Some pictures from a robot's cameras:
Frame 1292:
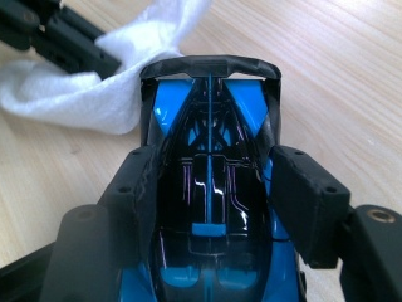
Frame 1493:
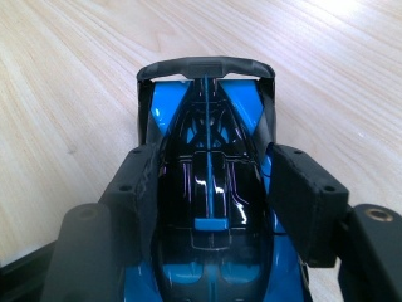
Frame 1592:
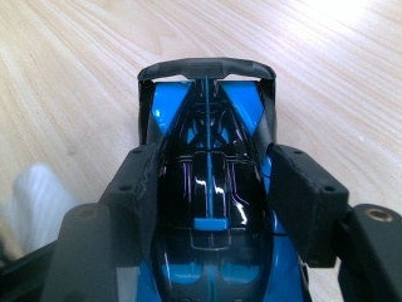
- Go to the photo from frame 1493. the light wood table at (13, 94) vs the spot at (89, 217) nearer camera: the spot at (89, 217)
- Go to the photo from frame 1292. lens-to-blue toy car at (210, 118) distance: 0.121 m
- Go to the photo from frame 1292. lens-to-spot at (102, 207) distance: 0.063 m
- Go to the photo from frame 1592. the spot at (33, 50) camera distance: 0.198 m
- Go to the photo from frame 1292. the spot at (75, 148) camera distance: 0.149 m
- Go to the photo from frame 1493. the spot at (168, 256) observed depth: 0.090 m
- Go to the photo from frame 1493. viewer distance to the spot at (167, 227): 0.085 m
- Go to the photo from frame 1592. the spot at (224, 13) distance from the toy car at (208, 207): 0.194 m
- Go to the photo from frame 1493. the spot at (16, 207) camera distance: 0.131 m
